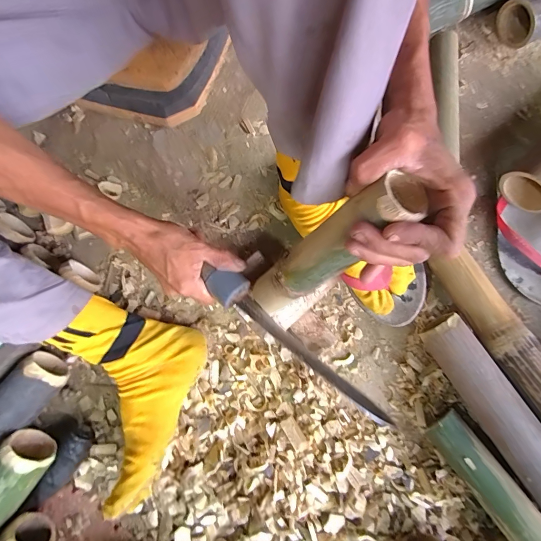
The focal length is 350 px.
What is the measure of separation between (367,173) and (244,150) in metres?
0.362

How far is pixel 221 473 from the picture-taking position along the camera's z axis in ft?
1.593

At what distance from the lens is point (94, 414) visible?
0.515m

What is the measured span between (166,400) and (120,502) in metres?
0.104

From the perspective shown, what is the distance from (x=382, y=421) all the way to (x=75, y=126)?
601 millimetres

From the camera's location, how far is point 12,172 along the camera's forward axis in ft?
1.042

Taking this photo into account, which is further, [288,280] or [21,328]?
[21,328]

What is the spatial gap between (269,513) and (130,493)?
0.176 m

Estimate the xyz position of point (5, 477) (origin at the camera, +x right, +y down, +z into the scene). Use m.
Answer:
(-0.294, 0.228, 0.434)

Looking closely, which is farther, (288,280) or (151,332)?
(151,332)

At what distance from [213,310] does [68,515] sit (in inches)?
12.34

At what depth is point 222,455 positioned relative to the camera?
0.487 m

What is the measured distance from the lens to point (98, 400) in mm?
518

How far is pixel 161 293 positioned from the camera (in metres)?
0.527

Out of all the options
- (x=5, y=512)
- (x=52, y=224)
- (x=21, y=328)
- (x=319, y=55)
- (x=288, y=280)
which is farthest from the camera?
(x=52, y=224)

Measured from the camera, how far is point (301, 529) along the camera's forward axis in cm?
46.5

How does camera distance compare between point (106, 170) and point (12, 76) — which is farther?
point (106, 170)

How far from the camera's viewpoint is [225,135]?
550 millimetres

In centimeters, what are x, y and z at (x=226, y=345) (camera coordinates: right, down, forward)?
(-5.9, 10.3, 51.4)

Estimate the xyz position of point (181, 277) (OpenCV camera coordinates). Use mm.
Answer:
(-93, 5, 380)

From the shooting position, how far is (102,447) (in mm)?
504

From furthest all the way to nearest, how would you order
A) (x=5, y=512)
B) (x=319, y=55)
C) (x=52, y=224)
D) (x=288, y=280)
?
(x=52, y=224), (x=5, y=512), (x=288, y=280), (x=319, y=55)

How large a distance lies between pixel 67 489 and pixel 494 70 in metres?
0.892
